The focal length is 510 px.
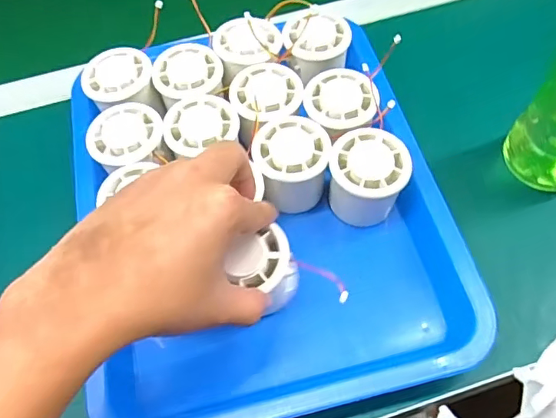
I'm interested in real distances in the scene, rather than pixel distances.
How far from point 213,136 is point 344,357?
18.7 cm

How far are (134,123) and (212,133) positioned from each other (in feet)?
0.197

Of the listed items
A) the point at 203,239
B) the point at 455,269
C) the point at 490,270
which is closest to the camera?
the point at 203,239

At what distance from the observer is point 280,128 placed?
0.383 m

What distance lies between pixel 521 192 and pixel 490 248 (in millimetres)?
57

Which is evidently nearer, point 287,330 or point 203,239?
point 203,239

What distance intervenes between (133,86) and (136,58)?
2.9 centimetres

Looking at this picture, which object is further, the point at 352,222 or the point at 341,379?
the point at 352,222

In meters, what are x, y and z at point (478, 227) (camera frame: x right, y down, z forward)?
(0.156, 0.015, 0.399)

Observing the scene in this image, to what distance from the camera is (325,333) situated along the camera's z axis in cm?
36.4

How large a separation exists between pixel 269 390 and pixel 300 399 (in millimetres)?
22

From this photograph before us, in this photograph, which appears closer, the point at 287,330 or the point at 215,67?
the point at 287,330

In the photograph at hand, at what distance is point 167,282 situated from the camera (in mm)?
227

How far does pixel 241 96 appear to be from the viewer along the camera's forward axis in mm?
402

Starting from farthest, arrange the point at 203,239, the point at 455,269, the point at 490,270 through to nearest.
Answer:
the point at 490,270, the point at 455,269, the point at 203,239

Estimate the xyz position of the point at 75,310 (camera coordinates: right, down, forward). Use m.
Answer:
(-0.082, 0.041, 0.208)

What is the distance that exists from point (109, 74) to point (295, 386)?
0.281 metres

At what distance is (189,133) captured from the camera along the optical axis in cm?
38.5

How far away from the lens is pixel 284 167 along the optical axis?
0.365m

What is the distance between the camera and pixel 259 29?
16.95 inches

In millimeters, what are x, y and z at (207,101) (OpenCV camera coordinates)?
(-55, -84, 399)

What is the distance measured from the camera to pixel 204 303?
247mm

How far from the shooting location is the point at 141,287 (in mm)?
220
